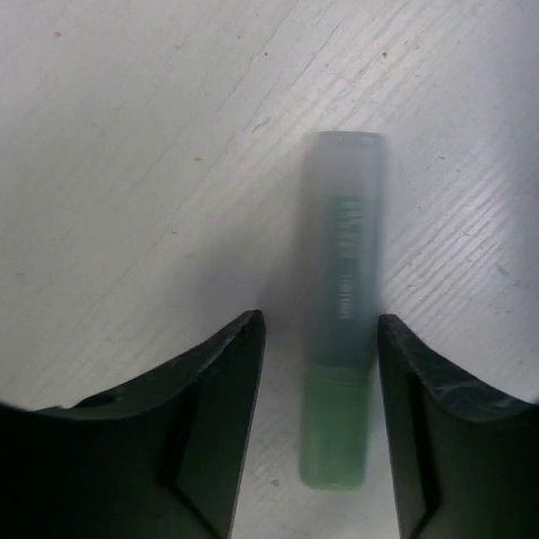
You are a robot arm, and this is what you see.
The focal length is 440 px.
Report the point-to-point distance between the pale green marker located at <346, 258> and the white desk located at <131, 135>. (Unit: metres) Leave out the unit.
0.078

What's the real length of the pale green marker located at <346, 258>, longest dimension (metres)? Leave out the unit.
0.125

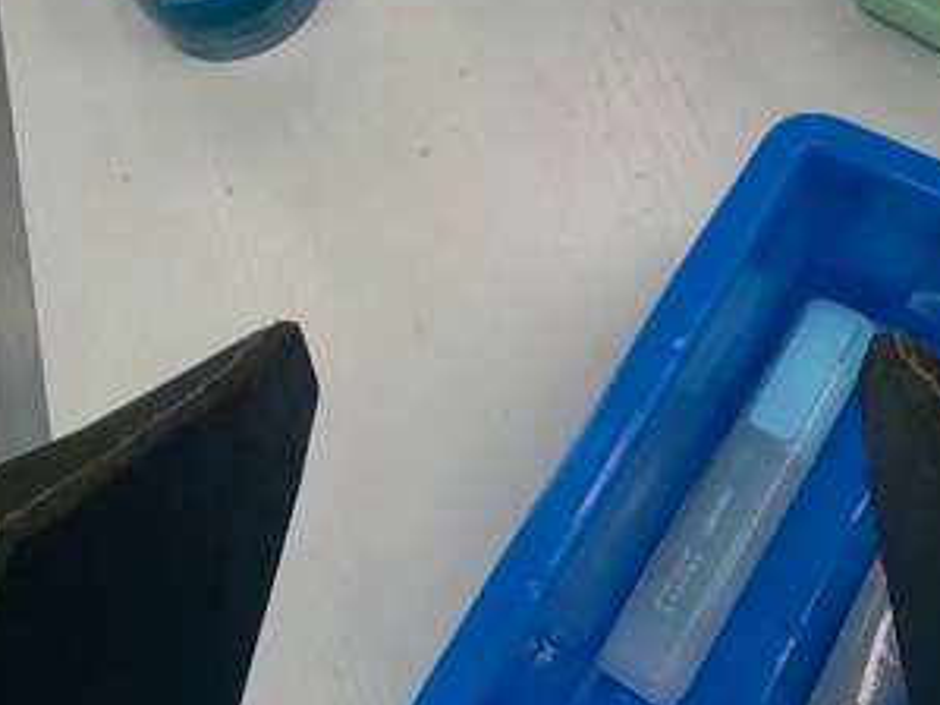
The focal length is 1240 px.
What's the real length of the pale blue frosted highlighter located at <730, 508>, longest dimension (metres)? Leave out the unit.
0.115

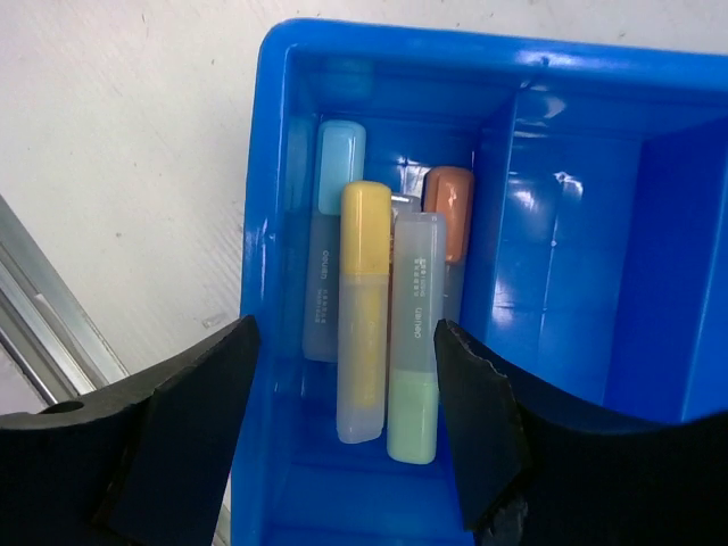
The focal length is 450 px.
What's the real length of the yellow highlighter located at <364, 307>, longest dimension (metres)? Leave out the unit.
0.115

